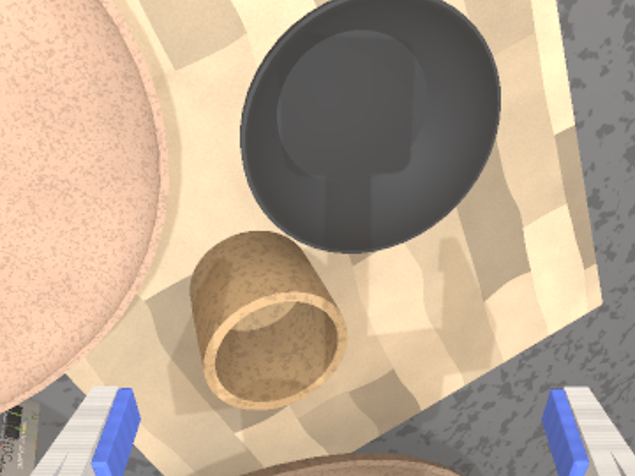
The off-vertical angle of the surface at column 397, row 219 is 28 deg.
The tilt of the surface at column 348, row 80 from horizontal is 0 deg.
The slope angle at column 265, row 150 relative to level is 45 deg.
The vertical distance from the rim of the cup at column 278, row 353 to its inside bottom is 36 millimeters.
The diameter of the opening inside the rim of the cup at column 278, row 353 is 40 millimeters.
